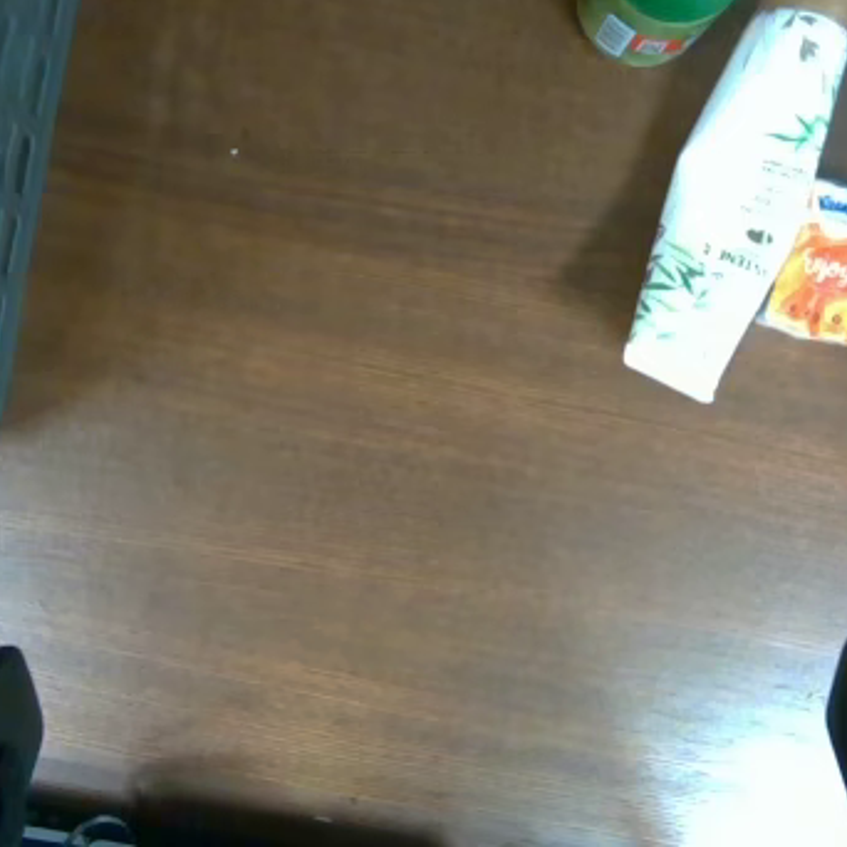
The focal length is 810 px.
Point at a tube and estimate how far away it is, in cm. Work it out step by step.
Pixel: (739, 199)
Edges: (686, 141), (808, 197)
Size in the image = sqrt((808 - 686)^2 + (197 - 141)^2) = 134 px
Actual size: about 6.4 cm
Depth = focal length * actual size / size in the image = 810 * 6.4 / 134 = 38.7 cm
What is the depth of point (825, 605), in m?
0.434
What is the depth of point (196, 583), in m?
0.420
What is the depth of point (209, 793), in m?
0.425
